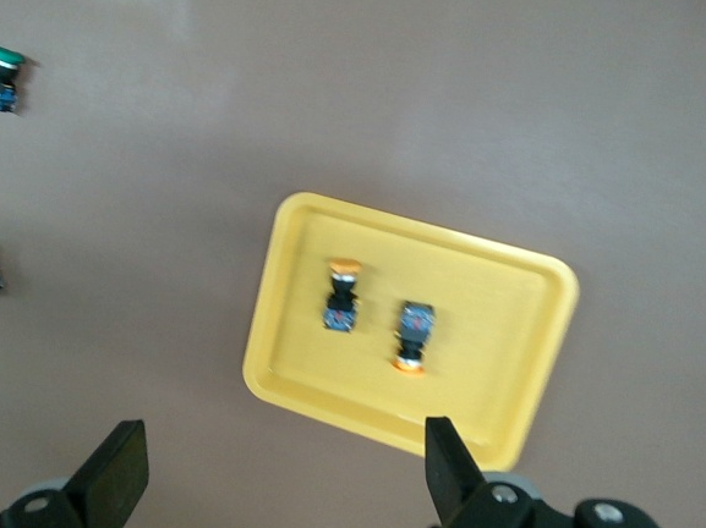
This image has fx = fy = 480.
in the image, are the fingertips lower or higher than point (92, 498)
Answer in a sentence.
The fingertips are higher in the image.

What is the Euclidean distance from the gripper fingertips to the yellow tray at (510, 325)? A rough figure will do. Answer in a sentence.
Right now, the yellow tray at (510, 325) is 44 centimetres from the gripper tips.

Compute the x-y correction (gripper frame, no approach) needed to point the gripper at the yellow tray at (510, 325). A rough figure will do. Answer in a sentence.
The alignment correction needed for the yellow tray at (510, 325) in the end effector's frame is 23 centimetres right and 6 centimetres down.

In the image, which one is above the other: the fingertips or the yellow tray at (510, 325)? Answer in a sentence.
The yellow tray at (510, 325) appears above the fingertips in the image.

